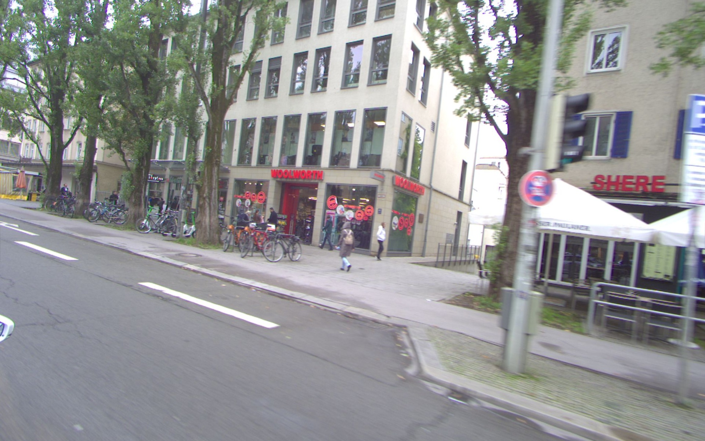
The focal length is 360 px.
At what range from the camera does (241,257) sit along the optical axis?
1226 cm

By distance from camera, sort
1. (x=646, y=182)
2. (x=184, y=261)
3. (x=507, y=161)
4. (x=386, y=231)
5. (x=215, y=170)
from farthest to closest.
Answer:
(x=386, y=231) > (x=215, y=170) > (x=646, y=182) > (x=184, y=261) > (x=507, y=161)

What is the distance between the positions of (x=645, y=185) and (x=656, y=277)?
305 centimetres

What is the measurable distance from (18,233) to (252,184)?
1472cm

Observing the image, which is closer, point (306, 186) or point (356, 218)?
point (356, 218)

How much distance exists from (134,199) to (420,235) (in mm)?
15567

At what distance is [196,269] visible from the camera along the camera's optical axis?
940 centimetres

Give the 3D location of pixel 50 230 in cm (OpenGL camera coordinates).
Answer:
(-1171, -3, -1397)

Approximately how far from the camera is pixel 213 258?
440 inches

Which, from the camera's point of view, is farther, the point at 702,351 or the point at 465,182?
the point at 465,182

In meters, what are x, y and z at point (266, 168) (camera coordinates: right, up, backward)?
(-5.43, 3.72, -22.52)

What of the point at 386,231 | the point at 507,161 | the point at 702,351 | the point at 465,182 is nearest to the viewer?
the point at 702,351

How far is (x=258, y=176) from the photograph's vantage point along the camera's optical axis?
22.9 metres

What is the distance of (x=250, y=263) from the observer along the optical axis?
36.9ft

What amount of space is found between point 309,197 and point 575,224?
18.7 m

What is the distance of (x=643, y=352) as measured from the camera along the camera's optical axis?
243 inches

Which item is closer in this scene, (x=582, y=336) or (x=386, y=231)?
(x=582, y=336)

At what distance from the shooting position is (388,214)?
18.3 meters

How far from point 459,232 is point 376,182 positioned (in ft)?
44.0

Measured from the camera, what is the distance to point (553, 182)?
4.28 metres

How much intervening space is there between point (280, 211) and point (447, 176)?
38.1 feet

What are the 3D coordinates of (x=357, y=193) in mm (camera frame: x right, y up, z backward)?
(197, 2041, -20738)

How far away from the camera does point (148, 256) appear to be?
10.6m
